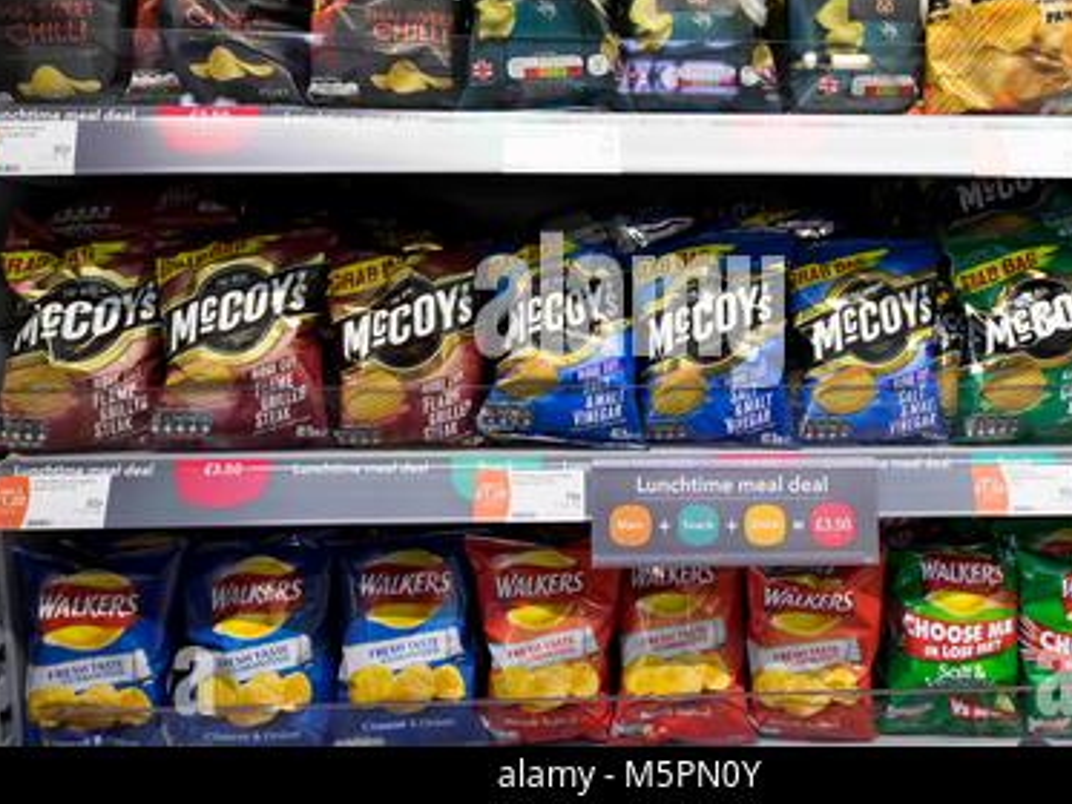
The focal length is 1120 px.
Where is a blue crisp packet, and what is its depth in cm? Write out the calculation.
Position in the image: (717, 337)
Endpoints: (714, 440), (717, 234)
Apparent span = sqrt((717 - 714)^2 + (440 - 234)^2) = 206 px
Physical span: about 18.7 cm
Distance = focal length * physical span / apparent span = 1120 * 18.7 / 206 = 101.7 cm
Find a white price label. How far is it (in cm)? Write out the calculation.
Position in the image: (561, 147)
Endpoints: (504, 147), (619, 147)
Apparent span = 619 - 504 = 115 px
Physical span: about 9.3 cm
Distance = focal length * physical span / apparent span = 1120 * 9.3 / 115 = 90.6 cm
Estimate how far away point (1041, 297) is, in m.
1.019
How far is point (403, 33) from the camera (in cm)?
96.8
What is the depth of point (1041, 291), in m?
1.021
